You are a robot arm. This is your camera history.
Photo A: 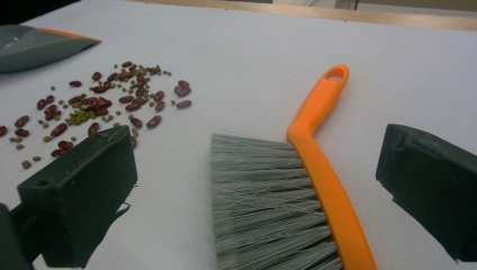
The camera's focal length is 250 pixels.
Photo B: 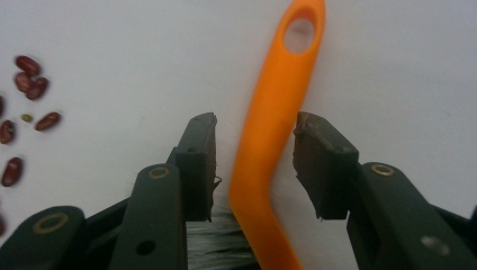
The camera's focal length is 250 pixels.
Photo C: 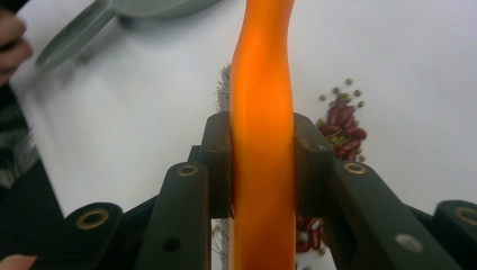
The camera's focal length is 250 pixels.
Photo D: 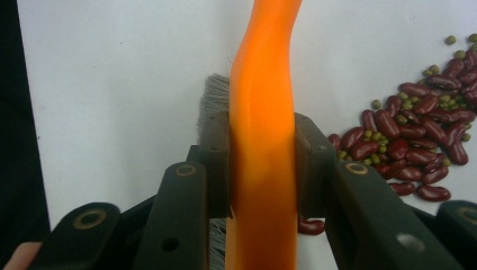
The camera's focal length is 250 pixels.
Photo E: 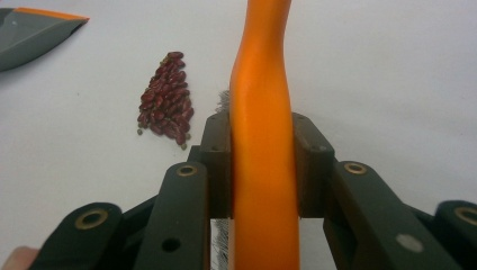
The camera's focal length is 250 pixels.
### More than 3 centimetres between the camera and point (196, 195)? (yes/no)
Yes

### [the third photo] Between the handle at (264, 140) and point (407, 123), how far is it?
About 16.0 centimetres

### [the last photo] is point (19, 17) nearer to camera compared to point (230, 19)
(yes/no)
No

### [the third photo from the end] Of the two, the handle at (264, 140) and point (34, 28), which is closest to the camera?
The handle at (264, 140)

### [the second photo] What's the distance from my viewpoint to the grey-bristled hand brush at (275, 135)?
About 11.6 centimetres

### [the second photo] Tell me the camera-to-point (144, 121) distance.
About 13.7 centimetres

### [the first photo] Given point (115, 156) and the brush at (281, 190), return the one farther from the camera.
The brush at (281, 190)

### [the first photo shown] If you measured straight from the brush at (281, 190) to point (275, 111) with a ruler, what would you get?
About 9.2 centimetres

